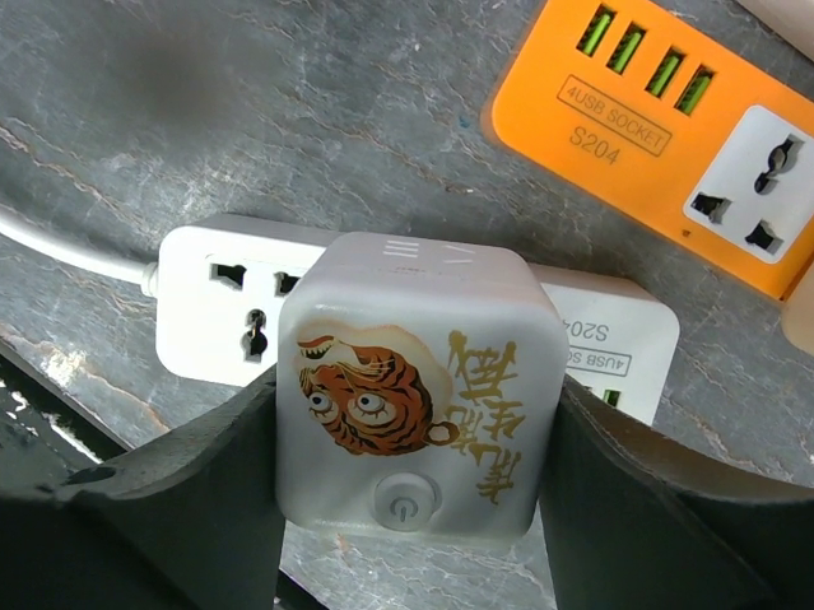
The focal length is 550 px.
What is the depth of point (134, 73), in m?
0.176
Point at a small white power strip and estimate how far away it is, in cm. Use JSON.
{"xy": [236, 259], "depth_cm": 16.1}
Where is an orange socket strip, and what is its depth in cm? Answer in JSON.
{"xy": [626, 103], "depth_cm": 14.6}
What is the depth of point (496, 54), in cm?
17.2
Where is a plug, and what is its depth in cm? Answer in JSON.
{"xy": [419, 371], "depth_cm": 10.4}
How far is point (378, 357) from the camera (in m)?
0.103
